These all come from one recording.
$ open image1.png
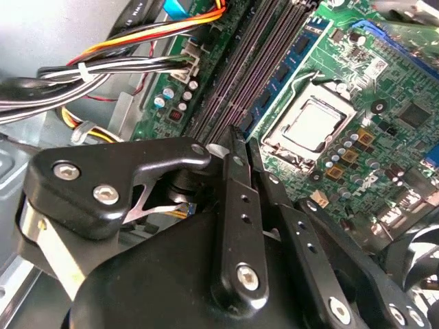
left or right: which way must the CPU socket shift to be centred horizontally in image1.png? Left
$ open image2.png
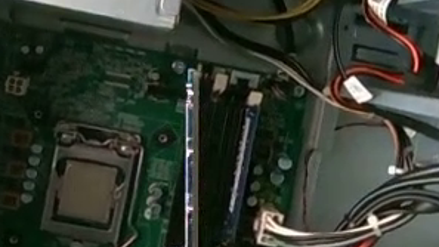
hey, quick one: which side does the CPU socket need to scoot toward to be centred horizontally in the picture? Right
